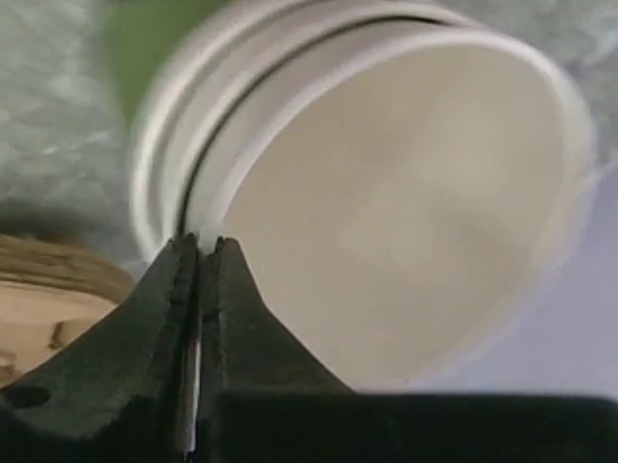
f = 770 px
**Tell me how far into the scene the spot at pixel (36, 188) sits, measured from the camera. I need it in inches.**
11.6

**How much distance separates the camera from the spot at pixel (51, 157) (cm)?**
28.9

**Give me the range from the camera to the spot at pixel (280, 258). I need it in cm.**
18.5

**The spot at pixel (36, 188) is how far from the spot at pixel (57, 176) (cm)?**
1.0

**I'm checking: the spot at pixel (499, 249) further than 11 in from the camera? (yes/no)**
No.

